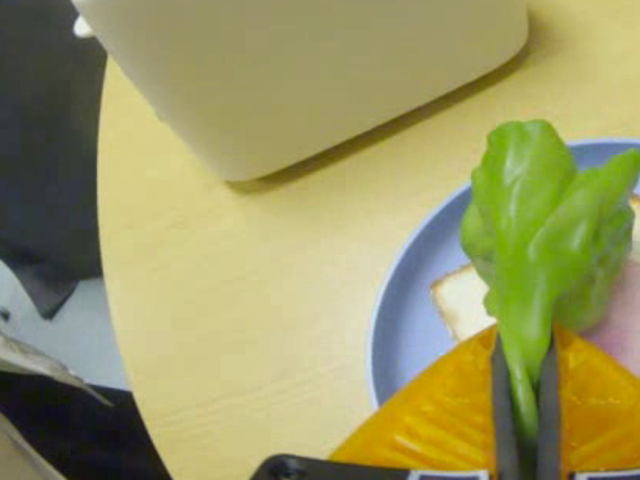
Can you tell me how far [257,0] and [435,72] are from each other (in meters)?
0.11

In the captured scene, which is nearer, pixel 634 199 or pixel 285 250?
pixel 634 199

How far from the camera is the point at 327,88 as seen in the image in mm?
251

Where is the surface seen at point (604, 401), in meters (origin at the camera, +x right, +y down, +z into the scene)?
(0.058, 0.044, 0.097)

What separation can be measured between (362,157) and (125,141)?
0.724ft

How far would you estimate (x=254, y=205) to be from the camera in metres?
0.31

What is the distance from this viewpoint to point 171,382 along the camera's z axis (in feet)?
0.95

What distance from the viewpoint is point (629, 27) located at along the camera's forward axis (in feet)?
0.86

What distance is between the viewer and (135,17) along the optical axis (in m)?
0.19

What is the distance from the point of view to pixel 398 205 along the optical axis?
0.27 m

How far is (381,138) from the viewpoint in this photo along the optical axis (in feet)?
0.97

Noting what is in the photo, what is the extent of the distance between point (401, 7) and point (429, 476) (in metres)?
0.22

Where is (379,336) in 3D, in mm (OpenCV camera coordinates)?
(22, 45, 208)

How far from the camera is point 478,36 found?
244 millimetres

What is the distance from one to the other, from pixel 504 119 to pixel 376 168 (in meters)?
0.08

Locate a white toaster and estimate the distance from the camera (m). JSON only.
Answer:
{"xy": [310, 8], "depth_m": 0.204}

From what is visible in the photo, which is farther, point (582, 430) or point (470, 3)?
point (470, 3)

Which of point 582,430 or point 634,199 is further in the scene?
point 634,199

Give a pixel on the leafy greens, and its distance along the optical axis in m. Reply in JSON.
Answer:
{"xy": [543, 230], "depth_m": 0.134}
